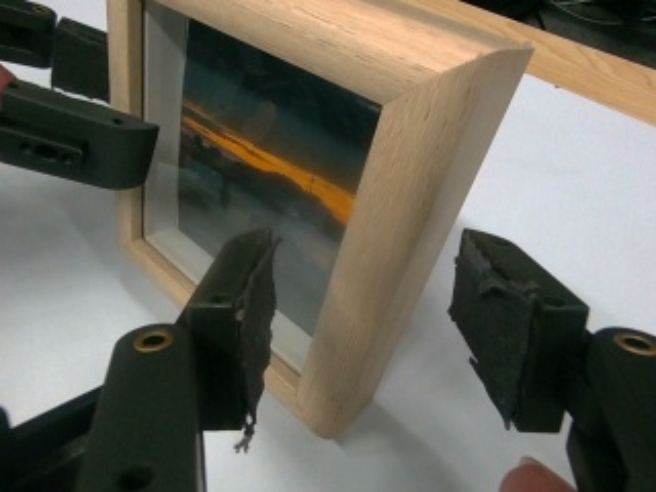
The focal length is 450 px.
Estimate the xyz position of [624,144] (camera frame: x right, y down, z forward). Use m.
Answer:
(0.158, -0.054, 0.238)

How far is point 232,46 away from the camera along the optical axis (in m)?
0.107

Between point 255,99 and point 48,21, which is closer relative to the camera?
point 255,99

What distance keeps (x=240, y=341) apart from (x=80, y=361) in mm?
136

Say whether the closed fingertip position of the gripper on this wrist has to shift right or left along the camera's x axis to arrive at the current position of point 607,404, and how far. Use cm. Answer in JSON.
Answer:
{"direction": "right", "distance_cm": 3.0}

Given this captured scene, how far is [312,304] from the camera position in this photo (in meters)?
0.116

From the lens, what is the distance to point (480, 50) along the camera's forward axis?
2.60 inches

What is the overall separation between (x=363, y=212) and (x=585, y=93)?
29.0 cm

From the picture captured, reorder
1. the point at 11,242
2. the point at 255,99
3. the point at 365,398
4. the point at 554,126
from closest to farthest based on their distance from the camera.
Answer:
the point at 255,99 < the point at 365,398 < the point at 11,242 < the point at 554,126

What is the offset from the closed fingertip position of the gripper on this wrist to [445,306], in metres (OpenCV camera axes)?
(0.041, 0.018, 0.069)

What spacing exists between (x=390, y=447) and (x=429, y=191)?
106mm

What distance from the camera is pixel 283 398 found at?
0.132 meters

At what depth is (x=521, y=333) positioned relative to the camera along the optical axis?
0.072m

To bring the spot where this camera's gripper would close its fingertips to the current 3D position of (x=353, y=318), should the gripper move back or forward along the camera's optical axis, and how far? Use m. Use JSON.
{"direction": "back", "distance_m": 0.020}

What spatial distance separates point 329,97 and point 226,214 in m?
0.063

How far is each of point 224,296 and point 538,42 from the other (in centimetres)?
36.3

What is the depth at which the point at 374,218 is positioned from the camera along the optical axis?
8.2cm

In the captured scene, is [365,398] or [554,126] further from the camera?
[554,126]

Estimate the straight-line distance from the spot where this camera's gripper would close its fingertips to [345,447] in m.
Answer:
0.071

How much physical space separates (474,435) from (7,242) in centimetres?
22.0

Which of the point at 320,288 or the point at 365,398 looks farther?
the point at 365,398

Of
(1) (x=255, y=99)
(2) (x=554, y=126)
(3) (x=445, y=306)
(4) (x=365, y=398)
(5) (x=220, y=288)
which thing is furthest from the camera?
(2) (x=554, y=126)

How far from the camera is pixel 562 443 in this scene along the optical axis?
0.148m

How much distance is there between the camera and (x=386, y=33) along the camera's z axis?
7.3cm

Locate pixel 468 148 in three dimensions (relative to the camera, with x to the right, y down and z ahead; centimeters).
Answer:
(2.4, -1.7, 7.6)

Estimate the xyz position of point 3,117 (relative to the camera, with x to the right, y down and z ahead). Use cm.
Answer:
(-9.0, -3.5, 12.1)

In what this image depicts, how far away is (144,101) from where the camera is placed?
132 millimetres
